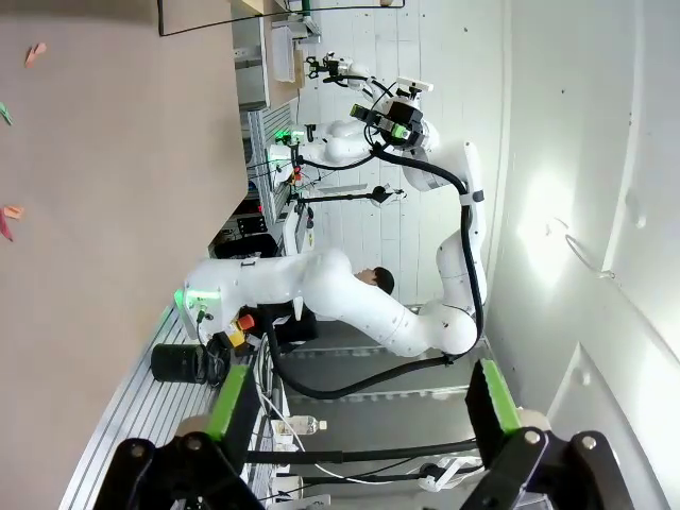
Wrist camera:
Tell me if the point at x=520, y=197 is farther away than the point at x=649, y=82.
yep
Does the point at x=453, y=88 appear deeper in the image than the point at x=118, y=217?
yep
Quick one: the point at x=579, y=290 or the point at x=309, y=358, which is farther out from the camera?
the point at x=309, y=358
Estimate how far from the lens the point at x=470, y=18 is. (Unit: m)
around 3.06 metres
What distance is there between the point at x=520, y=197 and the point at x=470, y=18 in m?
around 1.90 metres
